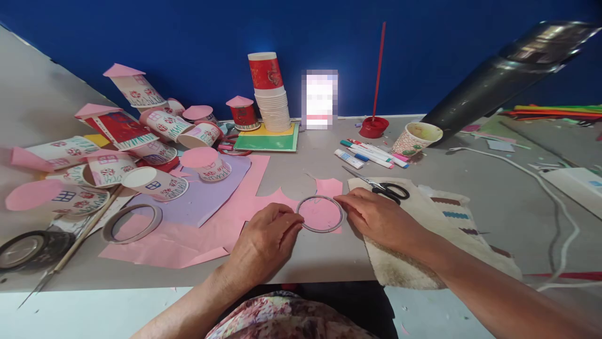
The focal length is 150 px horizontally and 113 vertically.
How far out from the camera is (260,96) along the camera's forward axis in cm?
33.3

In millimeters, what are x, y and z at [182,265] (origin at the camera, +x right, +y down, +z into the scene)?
(-172, 190, 228)

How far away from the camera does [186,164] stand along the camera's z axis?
26.9cm

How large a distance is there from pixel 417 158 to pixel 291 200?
0.331m

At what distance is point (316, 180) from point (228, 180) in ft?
0.627

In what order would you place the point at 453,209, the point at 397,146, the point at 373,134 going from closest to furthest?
the point at 453,209
the point at 397,146
the point at 373,134

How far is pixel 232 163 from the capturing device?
34.8cm

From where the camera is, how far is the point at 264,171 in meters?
0.342

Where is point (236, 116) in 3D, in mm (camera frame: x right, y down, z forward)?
(-150, -185, 382)

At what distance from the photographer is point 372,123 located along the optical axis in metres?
0.394

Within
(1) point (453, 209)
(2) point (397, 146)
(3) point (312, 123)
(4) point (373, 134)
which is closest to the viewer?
(1) point (453, 209)

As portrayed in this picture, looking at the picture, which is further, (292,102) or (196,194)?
(292,102)

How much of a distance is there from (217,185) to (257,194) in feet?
0.307

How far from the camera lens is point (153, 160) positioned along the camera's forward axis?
33.6 centimetres

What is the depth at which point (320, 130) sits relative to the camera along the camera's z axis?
16.70 inches

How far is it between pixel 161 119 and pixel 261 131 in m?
0.216

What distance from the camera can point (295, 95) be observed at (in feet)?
1.217

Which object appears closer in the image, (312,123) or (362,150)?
(362,150)

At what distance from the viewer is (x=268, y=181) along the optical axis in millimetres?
324

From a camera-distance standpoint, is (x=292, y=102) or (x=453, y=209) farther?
(x=292, y=102)

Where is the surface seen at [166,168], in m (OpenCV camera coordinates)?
(-0.296, -0.007, 0.343)

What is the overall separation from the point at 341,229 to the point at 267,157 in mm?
255

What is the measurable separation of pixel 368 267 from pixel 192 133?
455mm
